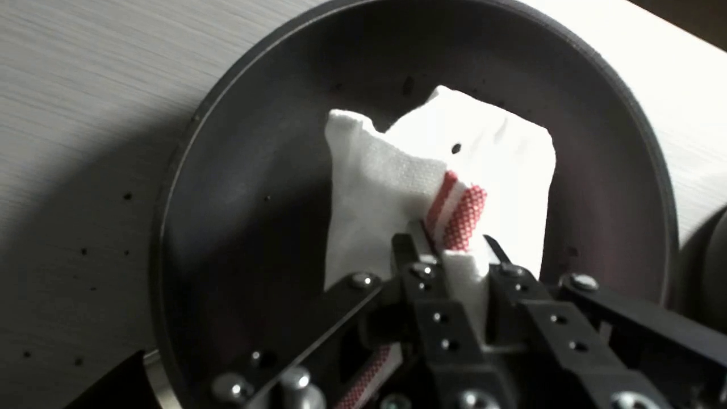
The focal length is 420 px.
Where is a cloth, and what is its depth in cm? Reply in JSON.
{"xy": [450, 175], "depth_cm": 15.4}
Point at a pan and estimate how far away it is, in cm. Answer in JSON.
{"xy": [359, 57], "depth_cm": 26.1}
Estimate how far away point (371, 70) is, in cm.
27.1
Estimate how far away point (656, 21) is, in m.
0.322
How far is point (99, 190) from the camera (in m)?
0.247
